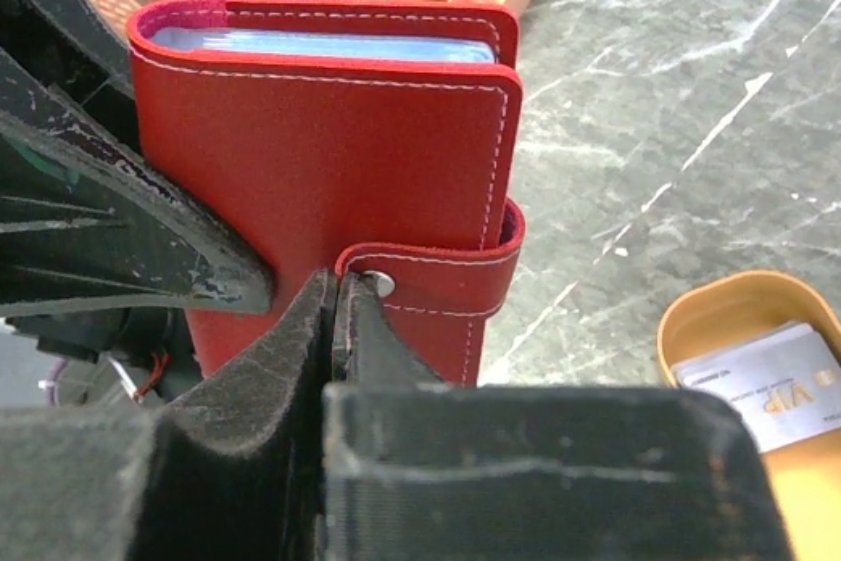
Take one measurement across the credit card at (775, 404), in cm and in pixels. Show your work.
Physical span ≈ 6.2 cm
Edge pixels: (752, 340), (789, 443)
Apparent span = √((789 - 752)² + (443 - 340)²) = 109 px
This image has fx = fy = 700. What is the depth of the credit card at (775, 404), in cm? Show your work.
Depth = focal length × physical span / apparent span = 700 × 6.2 / 109 = 39.8 cm
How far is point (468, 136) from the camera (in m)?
0.13
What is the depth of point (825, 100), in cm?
49.9
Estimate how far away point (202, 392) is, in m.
0.08
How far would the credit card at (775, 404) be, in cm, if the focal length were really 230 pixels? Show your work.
Depth = focal length × physical span / apparent span = 230 × 6.2 / 109 = 13.1 cm
